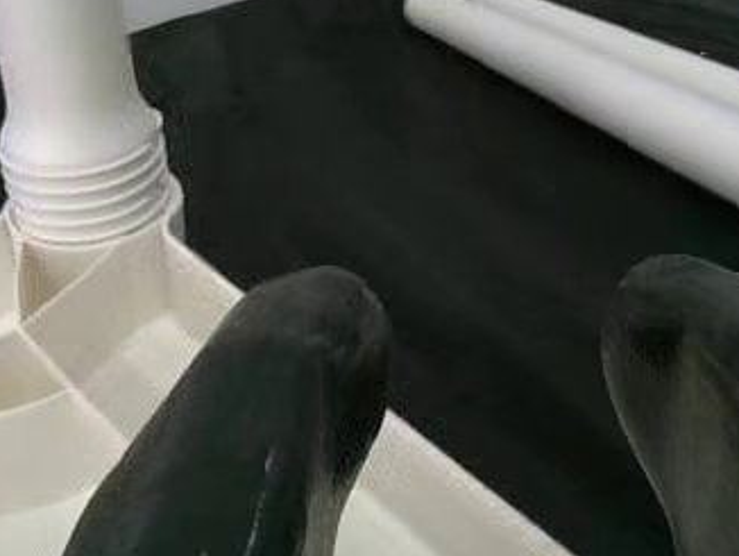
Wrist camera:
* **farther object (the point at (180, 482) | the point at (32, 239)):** The point at (32, 239).
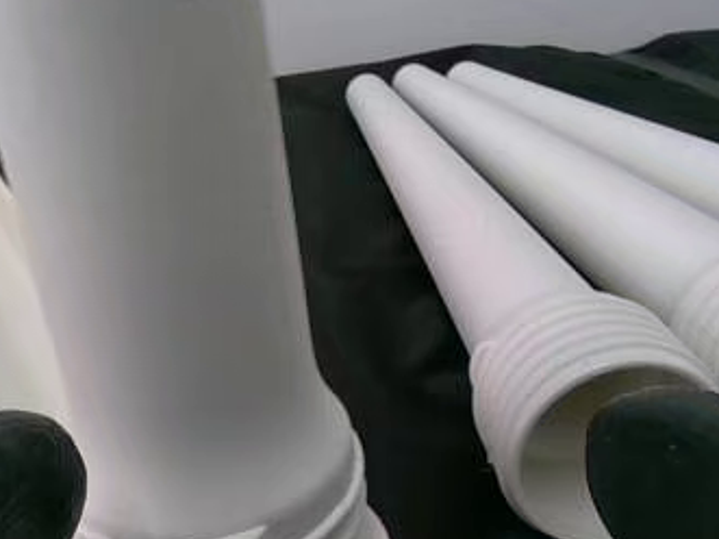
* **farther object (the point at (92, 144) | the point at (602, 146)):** The point at (602, 146).
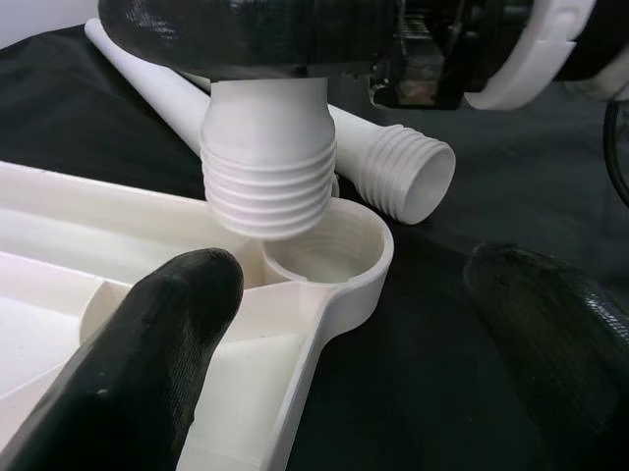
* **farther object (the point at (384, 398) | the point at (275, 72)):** The point at (384, 398).
